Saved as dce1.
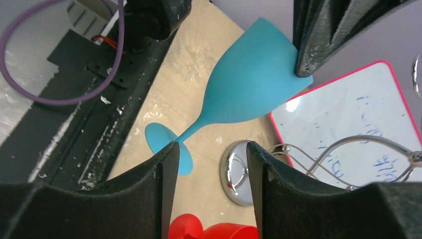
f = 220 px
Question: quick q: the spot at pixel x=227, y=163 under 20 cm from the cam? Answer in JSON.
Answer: {"answer": false}

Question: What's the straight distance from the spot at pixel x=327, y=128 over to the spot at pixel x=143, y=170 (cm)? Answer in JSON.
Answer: {"answer_cm": 53.7}

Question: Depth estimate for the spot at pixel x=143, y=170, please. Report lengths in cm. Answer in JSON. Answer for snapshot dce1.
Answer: {"answer_cm": 9.2}

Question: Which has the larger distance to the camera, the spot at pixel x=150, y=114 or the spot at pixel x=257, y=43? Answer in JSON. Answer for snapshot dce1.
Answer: {"answer": "spot at pixel x=150, y=114"}

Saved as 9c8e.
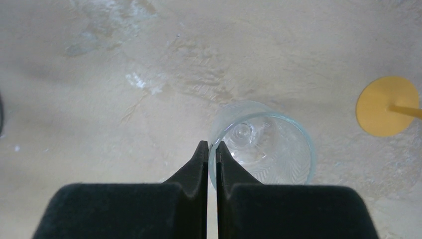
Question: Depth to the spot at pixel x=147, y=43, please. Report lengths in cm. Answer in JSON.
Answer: {"answer_cm": 24.7}

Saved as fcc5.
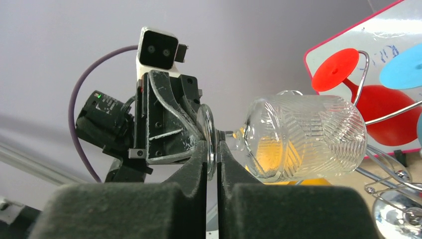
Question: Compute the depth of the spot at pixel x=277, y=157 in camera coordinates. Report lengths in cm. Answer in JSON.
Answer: {"answer_cm": 13.7}

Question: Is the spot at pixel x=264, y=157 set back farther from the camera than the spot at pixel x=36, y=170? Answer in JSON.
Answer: {"answer": false}

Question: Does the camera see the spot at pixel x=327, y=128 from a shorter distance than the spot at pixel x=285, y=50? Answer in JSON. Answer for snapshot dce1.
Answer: {"answer": false}

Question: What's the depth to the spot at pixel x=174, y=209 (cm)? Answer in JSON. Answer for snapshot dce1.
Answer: {"answer_cm": 38.2}

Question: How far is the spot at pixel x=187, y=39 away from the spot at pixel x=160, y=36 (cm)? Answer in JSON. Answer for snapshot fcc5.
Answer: {"answer_cm": 37.9}

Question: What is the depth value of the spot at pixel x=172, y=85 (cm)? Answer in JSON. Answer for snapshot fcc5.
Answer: {"answer_cm": 23.8}

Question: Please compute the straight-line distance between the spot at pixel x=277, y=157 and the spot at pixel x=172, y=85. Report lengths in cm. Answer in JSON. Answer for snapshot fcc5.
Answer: {"answer_cm": 14.7}

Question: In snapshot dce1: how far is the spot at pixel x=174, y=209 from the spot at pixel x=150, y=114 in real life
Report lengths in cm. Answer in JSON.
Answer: {"answer_cm": 17.6}

